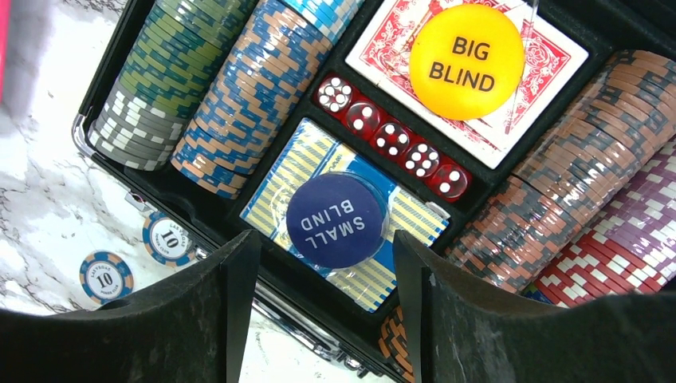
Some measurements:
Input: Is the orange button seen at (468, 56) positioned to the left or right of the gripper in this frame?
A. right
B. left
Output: A. right
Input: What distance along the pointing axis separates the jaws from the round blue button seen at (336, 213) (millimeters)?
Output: 20 millimeters.
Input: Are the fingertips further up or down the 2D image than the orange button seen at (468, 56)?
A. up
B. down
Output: B. down
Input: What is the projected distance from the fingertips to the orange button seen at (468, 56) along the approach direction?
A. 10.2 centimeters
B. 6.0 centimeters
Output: B. 6.0 centimeters
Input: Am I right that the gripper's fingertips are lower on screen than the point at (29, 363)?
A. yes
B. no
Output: B. no
